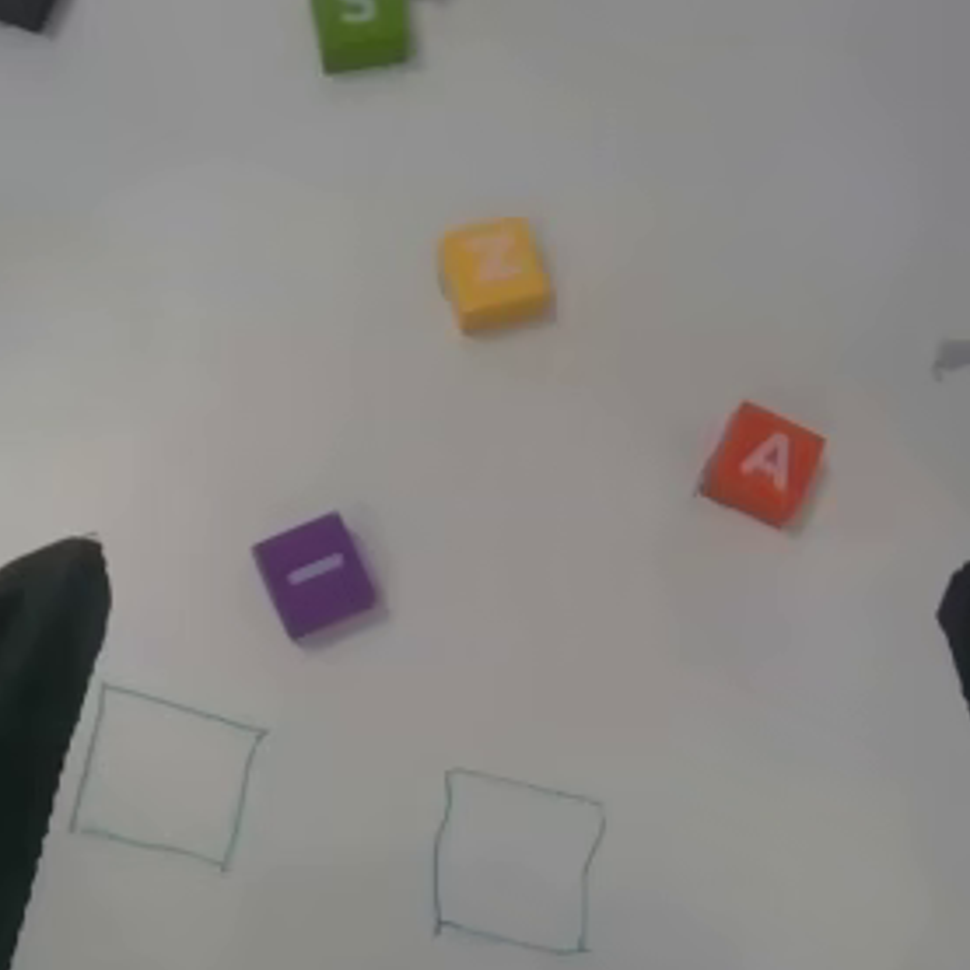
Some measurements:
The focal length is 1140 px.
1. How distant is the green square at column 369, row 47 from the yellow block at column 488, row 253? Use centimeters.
Around 8.8 cm
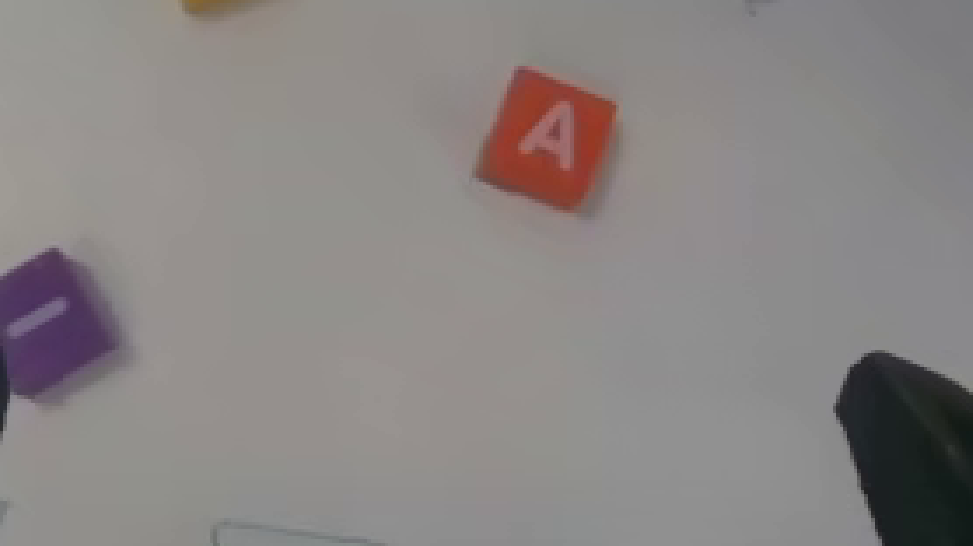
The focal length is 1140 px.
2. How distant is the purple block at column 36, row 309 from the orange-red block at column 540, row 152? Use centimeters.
Around 14.4 cm
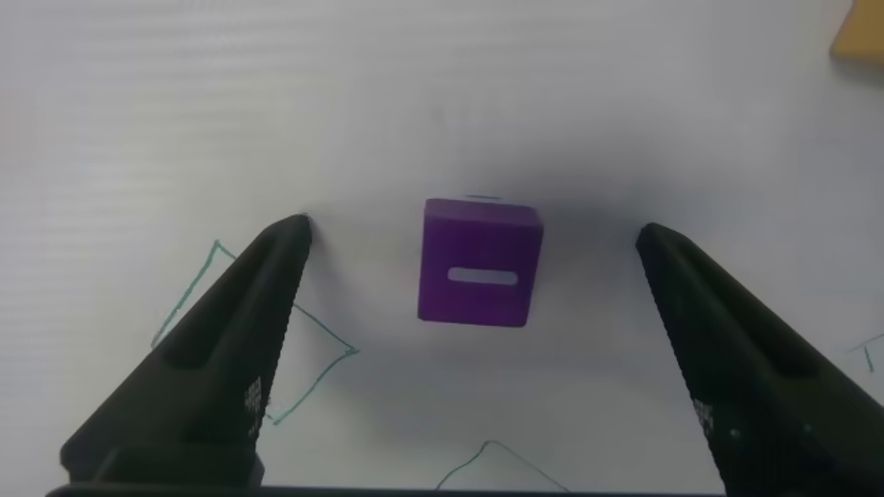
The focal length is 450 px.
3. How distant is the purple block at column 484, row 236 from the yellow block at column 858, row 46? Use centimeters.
Around 9.5 cm
